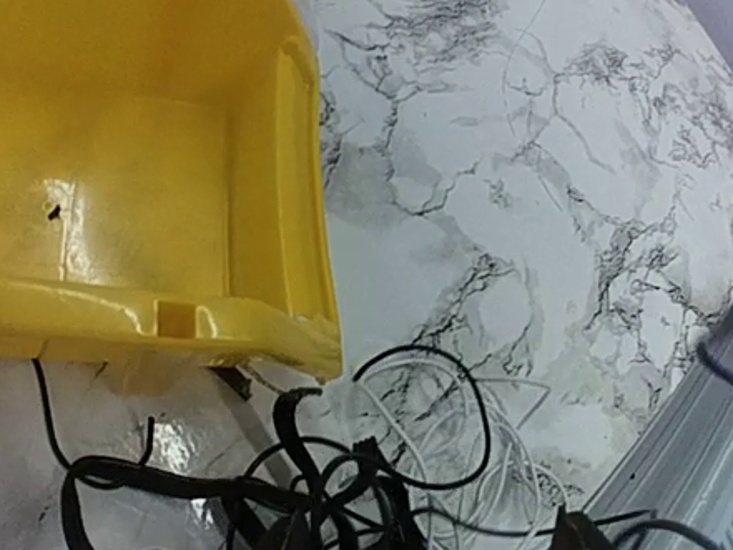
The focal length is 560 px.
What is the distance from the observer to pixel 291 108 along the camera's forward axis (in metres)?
0.173

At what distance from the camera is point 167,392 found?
0.168 metres

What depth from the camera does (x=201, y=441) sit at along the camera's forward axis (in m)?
0.167

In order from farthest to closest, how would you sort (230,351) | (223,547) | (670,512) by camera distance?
1. (670,512)
2. (223,547)
3. (230,351)

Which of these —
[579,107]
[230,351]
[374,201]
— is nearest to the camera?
[230,351]

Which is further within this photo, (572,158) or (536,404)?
(572,158)

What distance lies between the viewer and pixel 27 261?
0.510 feet

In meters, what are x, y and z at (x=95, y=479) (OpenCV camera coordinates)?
(-0.082, 0.061, 0.148)

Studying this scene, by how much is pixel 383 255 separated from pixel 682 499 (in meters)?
0.216

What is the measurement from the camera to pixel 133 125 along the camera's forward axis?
187 millimetres

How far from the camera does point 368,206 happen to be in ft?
0.751

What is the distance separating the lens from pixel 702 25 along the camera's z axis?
61.0 cm

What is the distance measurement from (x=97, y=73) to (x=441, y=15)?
0.203 meters

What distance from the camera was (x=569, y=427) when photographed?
0.779 feet

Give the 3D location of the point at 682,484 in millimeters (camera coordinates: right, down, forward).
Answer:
(172, 120, 263)

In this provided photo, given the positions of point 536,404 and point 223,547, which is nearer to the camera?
point 223,547

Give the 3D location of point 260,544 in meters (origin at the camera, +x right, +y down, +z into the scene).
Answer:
(-0.018, 0.043, 0.083)

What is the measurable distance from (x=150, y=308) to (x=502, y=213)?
0.201 m

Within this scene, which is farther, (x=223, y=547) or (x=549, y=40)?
(x=549, y=40)

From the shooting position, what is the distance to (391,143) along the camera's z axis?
24.7 centimetres

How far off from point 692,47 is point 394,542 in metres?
0.596

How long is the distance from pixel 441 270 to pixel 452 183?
4.6 centimetres

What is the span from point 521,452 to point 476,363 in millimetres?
43
